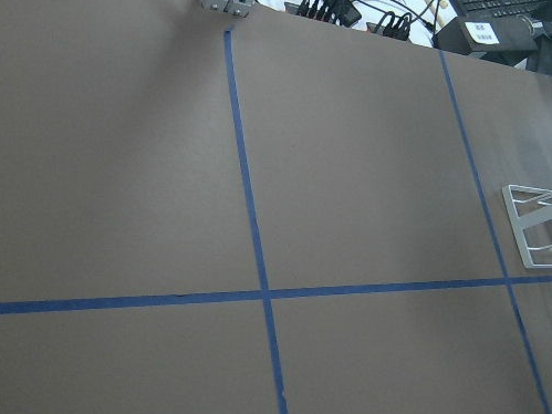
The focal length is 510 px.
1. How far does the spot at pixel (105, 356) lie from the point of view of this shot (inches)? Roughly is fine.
That's 18 inches.
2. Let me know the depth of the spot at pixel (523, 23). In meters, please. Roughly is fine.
That's 1.12 meters.
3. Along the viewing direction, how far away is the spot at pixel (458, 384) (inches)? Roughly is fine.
Maybe 25 inches.
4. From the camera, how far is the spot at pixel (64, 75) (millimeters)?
That's 540 millimeters.
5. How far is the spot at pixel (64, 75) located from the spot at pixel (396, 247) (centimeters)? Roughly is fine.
I get 44 centimeters.
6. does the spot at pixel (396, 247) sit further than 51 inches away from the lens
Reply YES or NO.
NO
